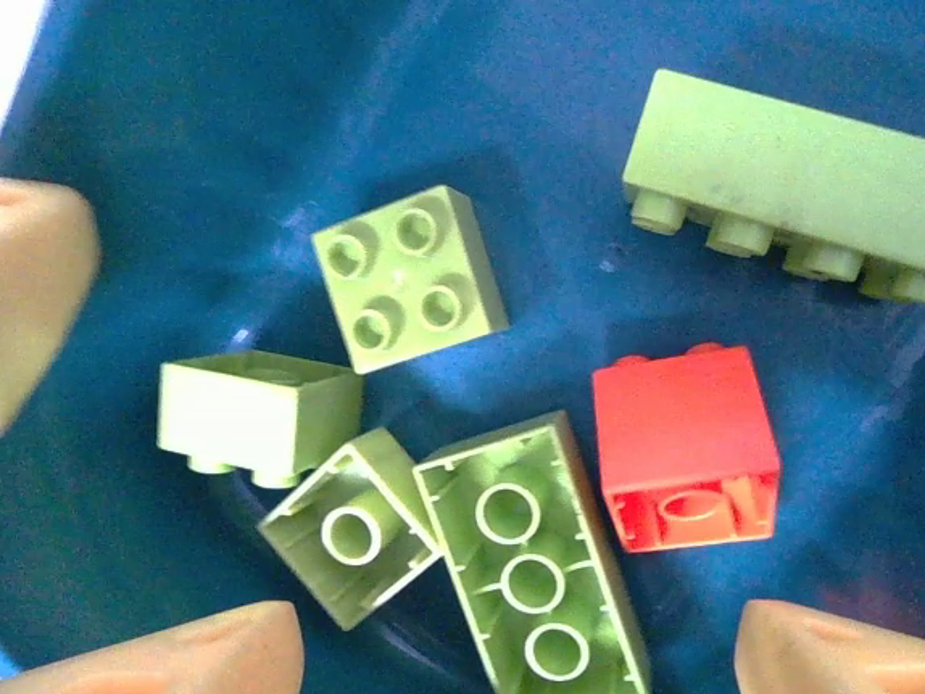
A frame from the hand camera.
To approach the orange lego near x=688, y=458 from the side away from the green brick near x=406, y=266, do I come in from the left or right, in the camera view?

right

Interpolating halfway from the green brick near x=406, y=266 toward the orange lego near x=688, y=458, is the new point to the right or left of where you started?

right

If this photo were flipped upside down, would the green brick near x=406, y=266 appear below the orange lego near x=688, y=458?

yes

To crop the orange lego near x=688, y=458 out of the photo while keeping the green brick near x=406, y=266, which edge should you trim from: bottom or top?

bottom

